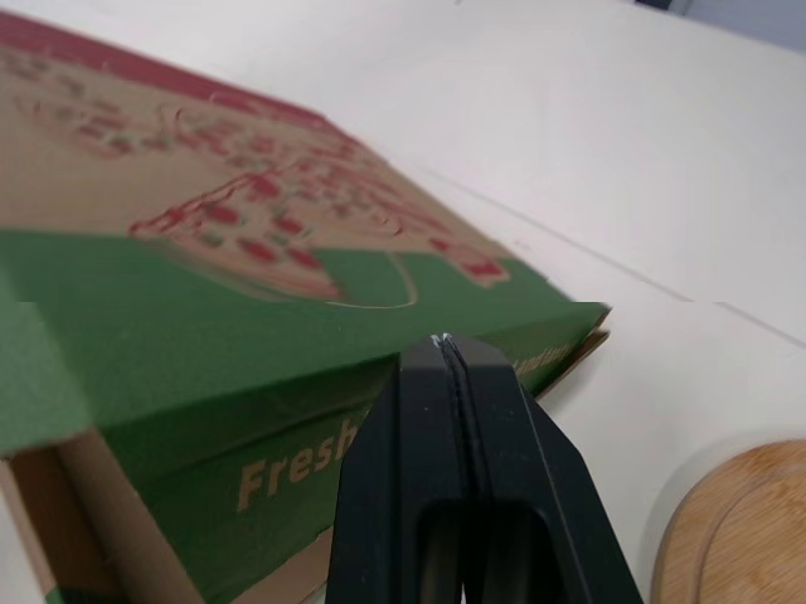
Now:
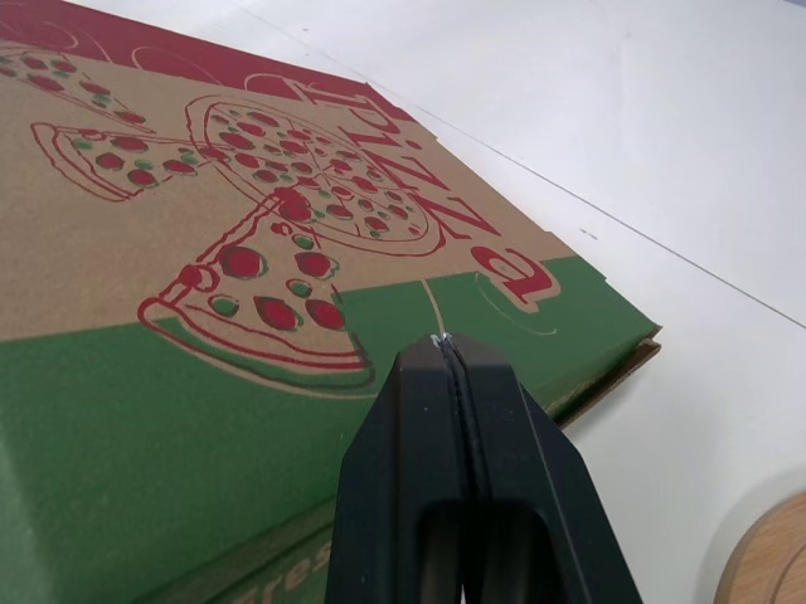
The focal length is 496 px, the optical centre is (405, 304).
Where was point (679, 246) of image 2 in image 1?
[608, 249]
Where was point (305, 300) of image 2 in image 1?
moved
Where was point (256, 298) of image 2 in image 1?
moved
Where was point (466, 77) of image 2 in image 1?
[405, 108]
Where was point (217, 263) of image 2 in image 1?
moved
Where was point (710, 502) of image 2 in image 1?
[649, 478]
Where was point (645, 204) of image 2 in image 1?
[576, 213]
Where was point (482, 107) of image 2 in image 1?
[422, 136]
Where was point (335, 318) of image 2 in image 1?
moved
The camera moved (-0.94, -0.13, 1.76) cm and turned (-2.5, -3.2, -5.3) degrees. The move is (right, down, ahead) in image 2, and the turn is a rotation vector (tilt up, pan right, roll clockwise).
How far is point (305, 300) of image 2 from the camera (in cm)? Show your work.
Same point in image 1: it moved, so can't triangulate
Estimated depth ≈ 11.1 cm
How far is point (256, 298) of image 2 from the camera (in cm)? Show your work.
Same point in image 1: it moved, so can't triangulate
Estimated depth ≈ 10.5 cm
